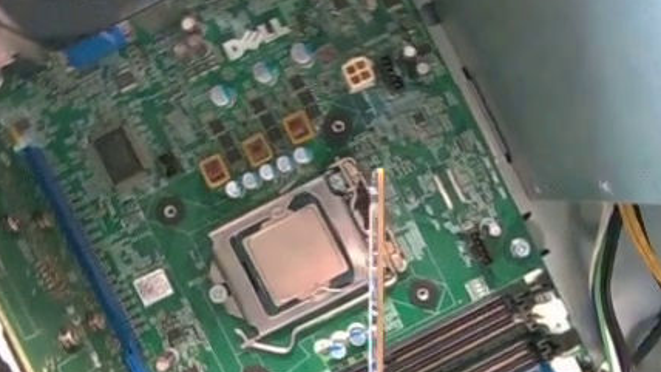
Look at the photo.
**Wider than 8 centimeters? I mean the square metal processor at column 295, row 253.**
No

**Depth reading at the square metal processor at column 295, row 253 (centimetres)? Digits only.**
24.0

